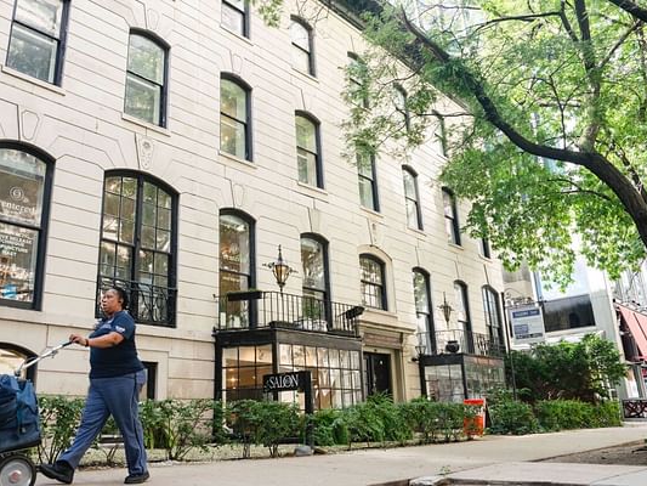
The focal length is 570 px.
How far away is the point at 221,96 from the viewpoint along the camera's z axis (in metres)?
13.8

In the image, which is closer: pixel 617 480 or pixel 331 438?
pixel 617 480

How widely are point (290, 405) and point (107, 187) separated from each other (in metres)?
5.43

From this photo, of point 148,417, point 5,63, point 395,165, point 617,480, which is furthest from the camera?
point 395,165

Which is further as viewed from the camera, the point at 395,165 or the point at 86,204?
the point at 395,165

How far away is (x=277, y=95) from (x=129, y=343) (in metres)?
11.2

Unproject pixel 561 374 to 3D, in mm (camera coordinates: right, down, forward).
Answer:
(8428, 4695, 21212)

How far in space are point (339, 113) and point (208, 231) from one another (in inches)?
269

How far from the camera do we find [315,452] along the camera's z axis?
8.72 m

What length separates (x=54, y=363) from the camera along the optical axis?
8.92 meters

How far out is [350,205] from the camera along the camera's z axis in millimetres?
16254

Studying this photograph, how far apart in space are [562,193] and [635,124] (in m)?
2.48

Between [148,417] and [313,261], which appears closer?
[148,417]

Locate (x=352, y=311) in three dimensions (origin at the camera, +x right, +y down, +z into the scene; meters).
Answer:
(0.69, 1.66, 13.90)

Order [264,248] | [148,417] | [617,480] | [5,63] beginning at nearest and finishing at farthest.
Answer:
[617,480]
[148,417]
[5,63]
[264,248]

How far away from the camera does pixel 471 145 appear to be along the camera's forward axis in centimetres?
1294

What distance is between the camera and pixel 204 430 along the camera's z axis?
988 cm

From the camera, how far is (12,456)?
416 centimetres

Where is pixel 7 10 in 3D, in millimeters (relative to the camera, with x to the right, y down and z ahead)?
(-5671, -4190, 9770)

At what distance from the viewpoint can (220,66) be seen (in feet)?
45.0

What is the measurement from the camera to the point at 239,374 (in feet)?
37.4

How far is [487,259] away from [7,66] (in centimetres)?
1804

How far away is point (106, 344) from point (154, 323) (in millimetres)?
6052
